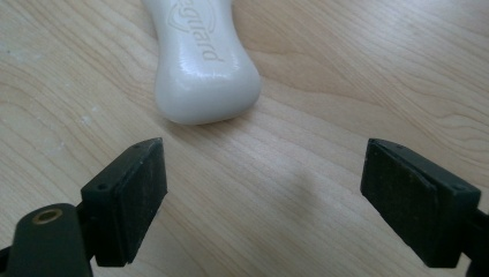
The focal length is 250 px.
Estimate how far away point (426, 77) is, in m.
0.152
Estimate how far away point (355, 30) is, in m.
0.157
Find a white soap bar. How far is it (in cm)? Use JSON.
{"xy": [208, 85], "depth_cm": 11.0}
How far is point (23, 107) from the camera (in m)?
0.131
